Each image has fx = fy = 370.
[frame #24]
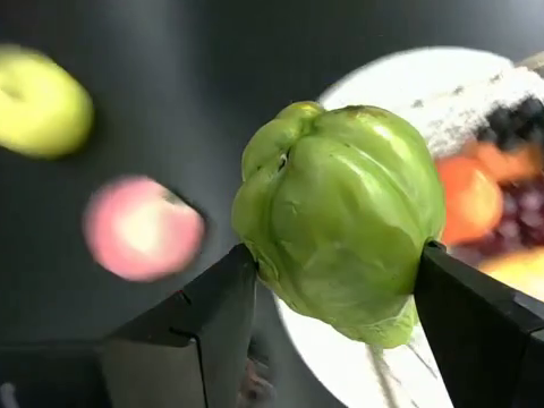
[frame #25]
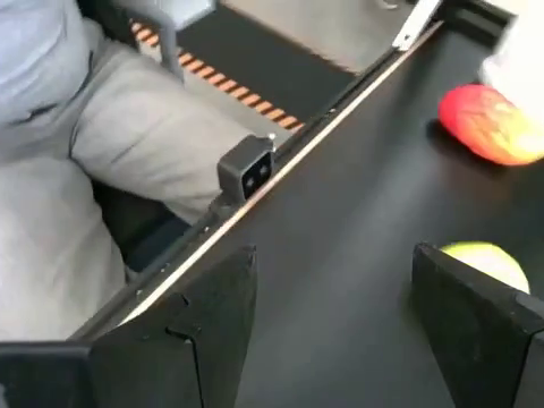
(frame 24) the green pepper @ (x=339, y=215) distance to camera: 3.5 inches
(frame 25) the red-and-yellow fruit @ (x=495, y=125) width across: 2.3 inches
